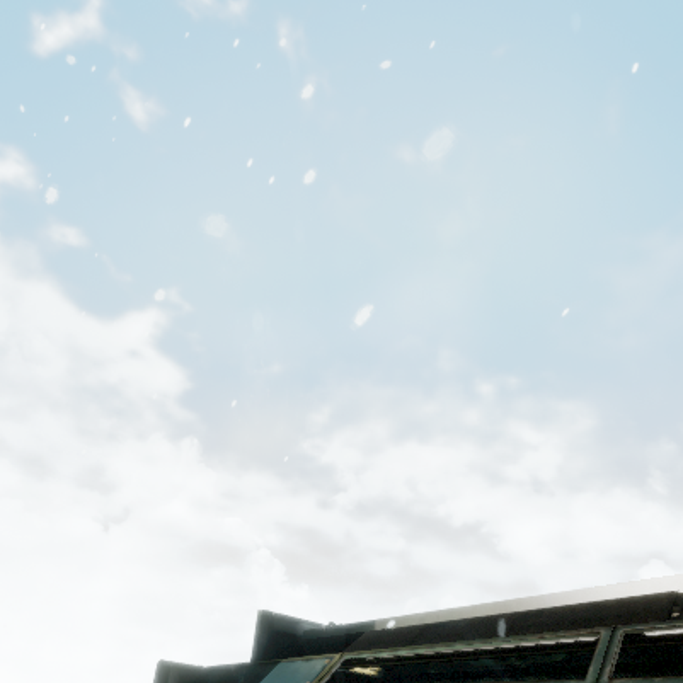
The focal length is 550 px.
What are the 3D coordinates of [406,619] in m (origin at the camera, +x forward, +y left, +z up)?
(8.71, -1.07, -4.73)

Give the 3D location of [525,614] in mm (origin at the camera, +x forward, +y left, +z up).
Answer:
(6955, -2420, -3694)

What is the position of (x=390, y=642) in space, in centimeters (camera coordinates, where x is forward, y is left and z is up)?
(793, -74, -468)

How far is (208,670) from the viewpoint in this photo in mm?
8780

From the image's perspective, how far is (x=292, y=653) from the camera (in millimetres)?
9474

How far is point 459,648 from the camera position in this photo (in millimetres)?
5589

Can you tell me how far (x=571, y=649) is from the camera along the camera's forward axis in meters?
5.51

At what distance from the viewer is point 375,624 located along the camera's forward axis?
9.15m

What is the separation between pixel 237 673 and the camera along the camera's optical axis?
7982 millimetres

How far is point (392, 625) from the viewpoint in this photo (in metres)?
8.85

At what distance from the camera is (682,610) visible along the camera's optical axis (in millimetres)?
5438

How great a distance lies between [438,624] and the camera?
7.89 m
